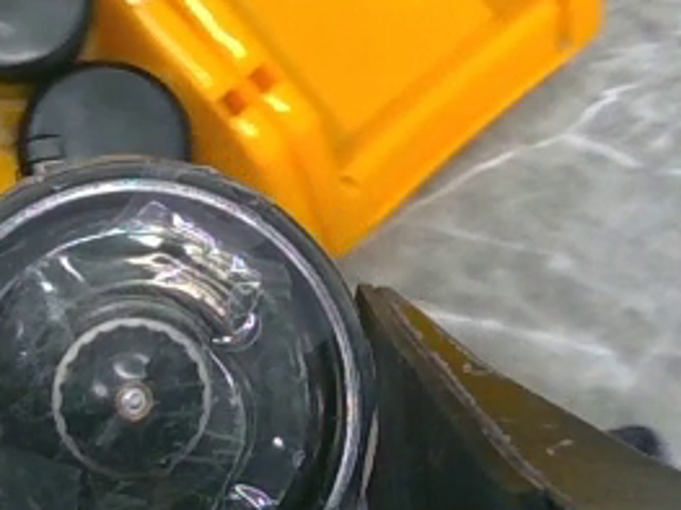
Range to the black-capped jar located at column 130, row 405? Roughly is fine. Answer in a sentence.
The black-capped jar located at column 130, row 405 sits about 13 cm away.
Please give distance of the spot at column 154, row 441 from the spot at column 529, row 34. Roughly is fine. Answer in a sentence.
It comes to 23 cm.
Which sits closer to the camera, the spot at column 529, row 34 or the spot at column 154, row 441, in this frame? Tell me briefly.
Should be the spot at column 154, row 441.
What distance separates the spot at column 356, row 438 from the camera? Roughly is fine. Tell me briefly.
Approximately 13 cm.
